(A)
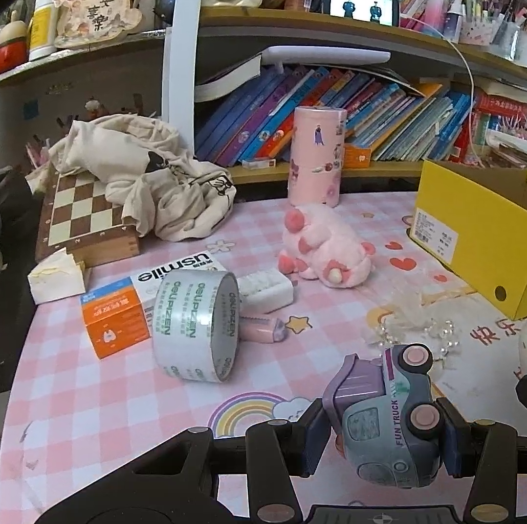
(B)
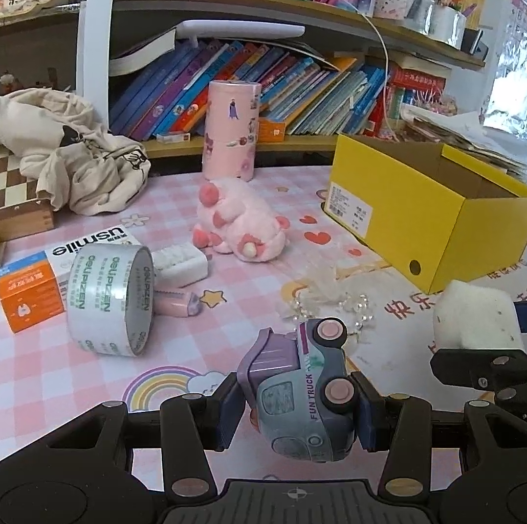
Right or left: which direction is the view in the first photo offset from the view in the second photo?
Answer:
left
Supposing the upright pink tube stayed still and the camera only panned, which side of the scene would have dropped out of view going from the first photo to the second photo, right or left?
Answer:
left
